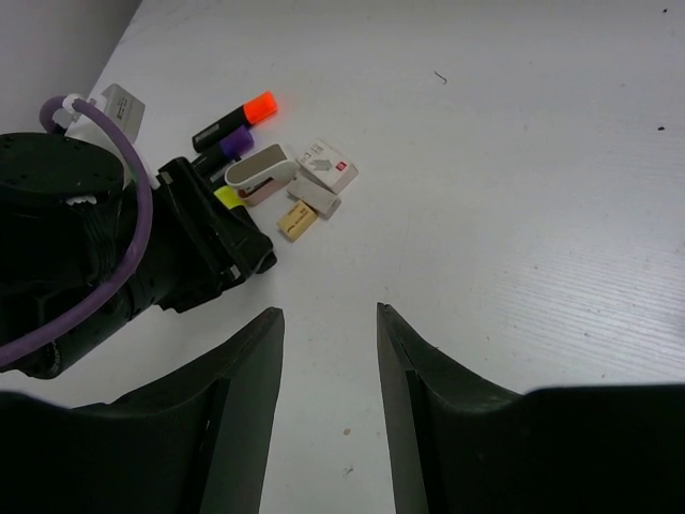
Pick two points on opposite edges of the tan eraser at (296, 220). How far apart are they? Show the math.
Physical span ≈ 3.3 cm
Opposite edges: (284, 233), (309, 208)
Apparent span = √((309 − 284)² + (233 − 208)²) = 35 px
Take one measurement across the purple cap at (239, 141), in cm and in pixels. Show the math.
Physical span ≈ 3.4 cm
Opposite edges: (224, 152), (250, 134)
Apparent span = √((250 − 224)² + (152 − 134)²) = 32 px
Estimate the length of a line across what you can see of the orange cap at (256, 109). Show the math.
Physical span ≈ 3.5 cm
Opposite edges: (245, 116), (274, 100)
Apparent span = √((274 − 245)² + (116 − 100)²) = 33 px
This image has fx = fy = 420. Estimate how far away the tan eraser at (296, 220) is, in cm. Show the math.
Depth = focal length × physical span / apparent span = 420 × 3.3 / 35 = 39.6 cm
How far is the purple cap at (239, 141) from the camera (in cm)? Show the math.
Depth = focal length × physical span / apparent span = 420 × 3.4 / 32 = 44.6 cm
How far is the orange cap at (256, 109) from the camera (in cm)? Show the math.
Depth = focal length × physical span / apparent span = 420 × 3.5 / 33 = 44.5 cm
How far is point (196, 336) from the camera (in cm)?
39.8
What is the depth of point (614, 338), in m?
0.280
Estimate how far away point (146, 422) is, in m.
0.048
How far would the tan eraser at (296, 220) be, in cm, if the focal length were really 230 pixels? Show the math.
Depth = focal length × physical span / apparent span = 230 × 3.3 / 35 = 21.7 cm
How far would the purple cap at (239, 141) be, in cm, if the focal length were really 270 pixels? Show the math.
Depth = focal length × physical span / apparent span = 270 × 3.4 / 32 = 28.7 cm
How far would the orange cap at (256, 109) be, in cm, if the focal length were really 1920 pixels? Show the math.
Depth = focal length × physical span / apparent span = 1920 × 3.5 / 33 = 203.6 cm
